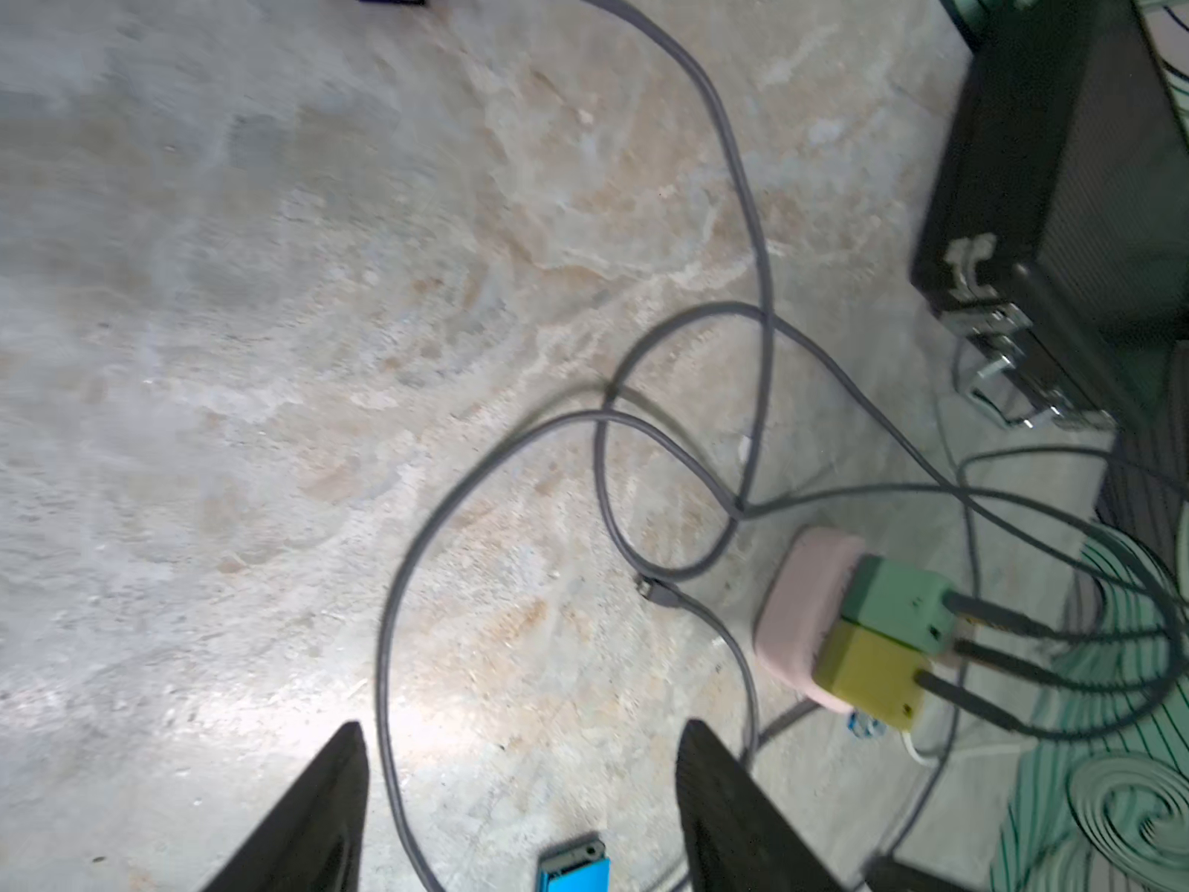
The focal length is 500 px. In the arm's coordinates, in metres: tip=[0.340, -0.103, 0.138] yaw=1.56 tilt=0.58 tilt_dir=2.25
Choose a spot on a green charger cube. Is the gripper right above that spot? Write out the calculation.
Green charger cube: pixel (896, 592)
Going straight down, the gripper lands at: (384, 551)
Error right in the image ≈ 0.274 m
Error up in the image ≈ -0.044 m
Image right, in the arm's axes = (cos(yaw), sin(yaw)) = (cos(1.56), sin(1.56)) = (0.011, 1.000)
Image up, in the arm's axes = (-sin(yaw), cos(yaw)) = (-1.000, 0.011)
Move = error right · image right + error up · image up = 0.274 · (0.011, 1.000) + (-0.044) · (-1.000, 0.011) = (0.047, 0.274) m
New position = tip + move = (0.340, -0.103) + (0.047, 0.274) = (0.387, 0.171) m
Distance to move = √(0.047² + 0.274²) = 0.278 m
Lined up (within 0.02 m)? 0.278 ≥ 0.02, so no
